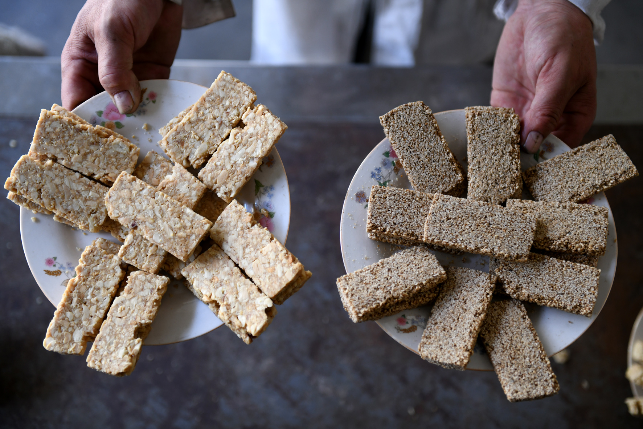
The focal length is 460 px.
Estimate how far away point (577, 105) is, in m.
0.375
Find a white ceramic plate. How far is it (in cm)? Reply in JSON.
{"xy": [376, 250], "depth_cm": 33.4}
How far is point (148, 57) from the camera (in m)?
0.386
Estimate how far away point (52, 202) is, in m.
0.317
